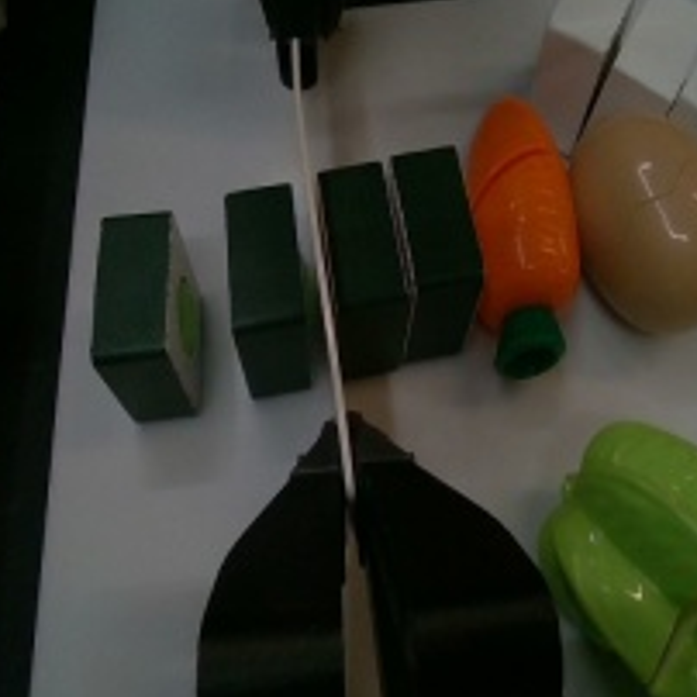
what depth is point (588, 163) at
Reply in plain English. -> Maybe 19.8 cm.
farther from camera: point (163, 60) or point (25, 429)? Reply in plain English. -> Point (163, 60) is farther.
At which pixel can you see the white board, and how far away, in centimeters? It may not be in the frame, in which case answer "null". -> (105, 629), 17.3 cm
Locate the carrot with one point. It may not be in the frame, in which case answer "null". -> (519, 232)
